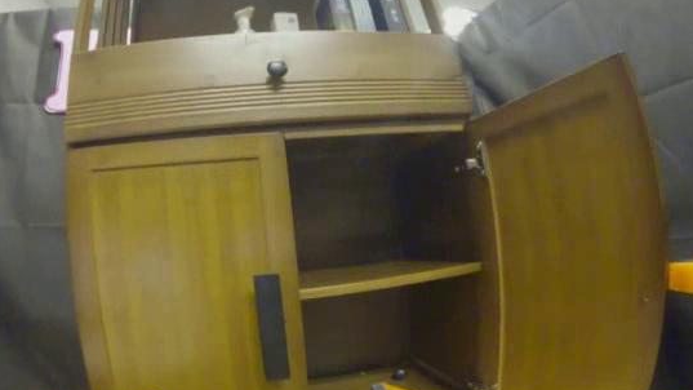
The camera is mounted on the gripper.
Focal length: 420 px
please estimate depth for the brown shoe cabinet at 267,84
Around 52.9 centimetres.

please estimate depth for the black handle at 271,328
Around 45.6 centimetres.

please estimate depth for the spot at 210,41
Around 52.2 centimetres.

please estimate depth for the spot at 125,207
Around 44.3 centimetres.

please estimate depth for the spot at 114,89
Around 47.1 centimetres.

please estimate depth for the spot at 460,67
Around 61.5 centimetres.

